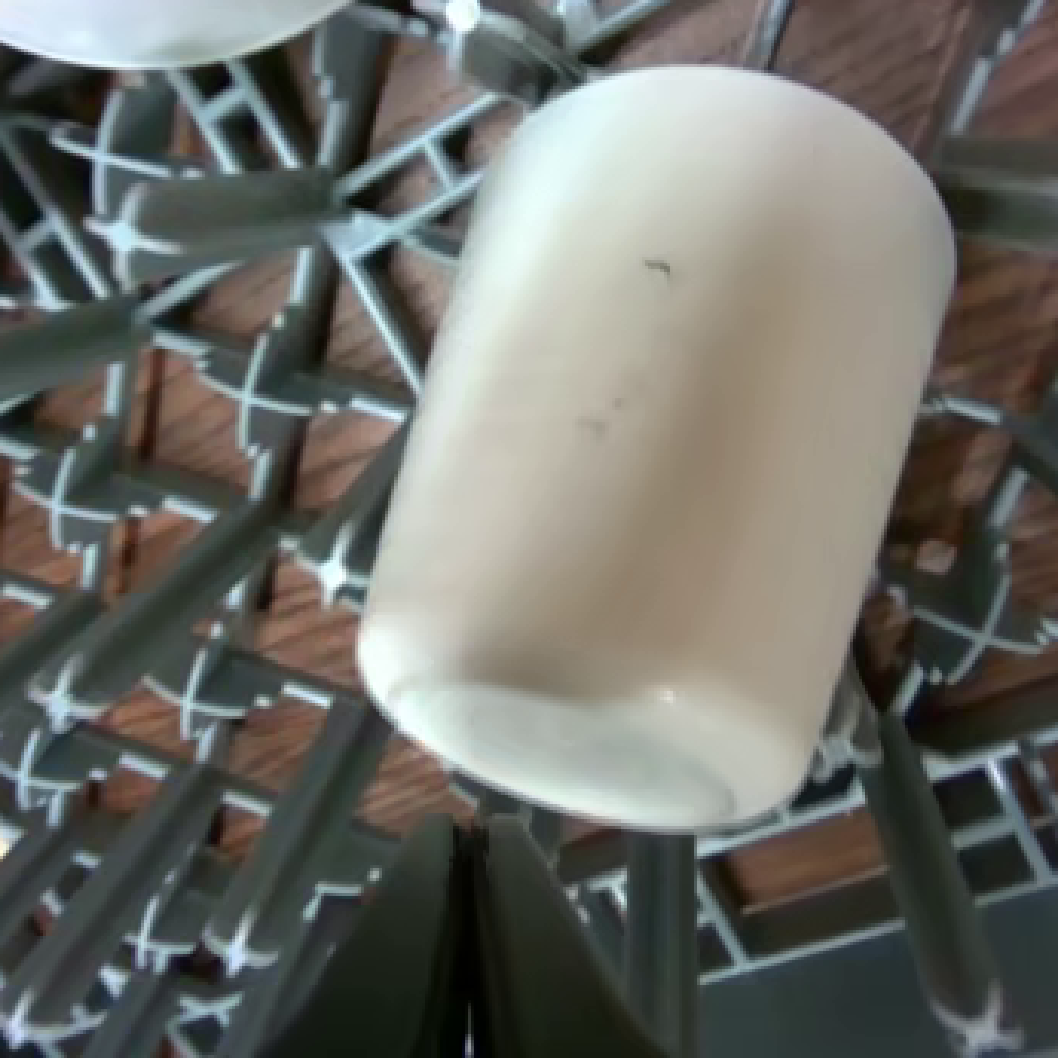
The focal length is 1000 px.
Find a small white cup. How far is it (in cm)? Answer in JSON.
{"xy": [643, 417], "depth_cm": 11.2}
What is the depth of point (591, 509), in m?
0.110
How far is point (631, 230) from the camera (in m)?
0.120
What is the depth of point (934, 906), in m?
0.161
